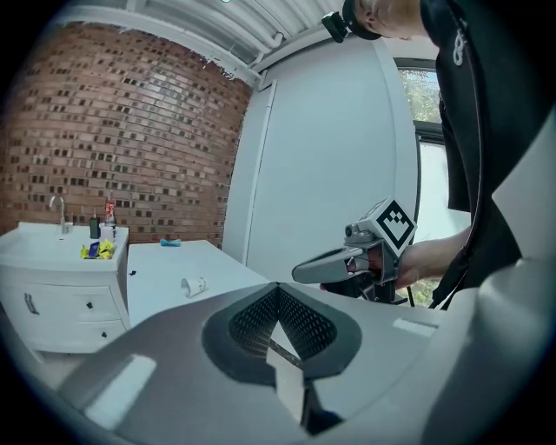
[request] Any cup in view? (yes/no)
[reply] yes
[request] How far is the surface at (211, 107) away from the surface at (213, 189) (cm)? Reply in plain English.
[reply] Taking depth into account, the surface at (211, 107) and the surface at (213, 189) are 78.7 centimetres apart.
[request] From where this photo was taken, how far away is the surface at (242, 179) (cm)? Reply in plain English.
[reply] The surface at (242, 179) is at a depth of 113.7 centimetres.
